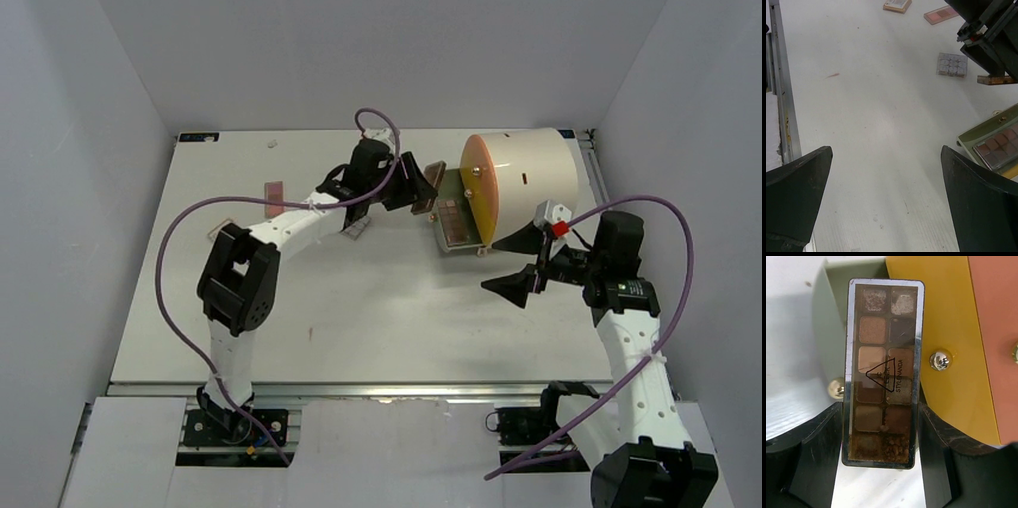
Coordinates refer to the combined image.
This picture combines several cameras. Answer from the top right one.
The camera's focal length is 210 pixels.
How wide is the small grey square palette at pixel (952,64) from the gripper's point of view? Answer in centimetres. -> 7.1 centimetres
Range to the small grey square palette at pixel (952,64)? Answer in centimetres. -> 49.1 centimetres
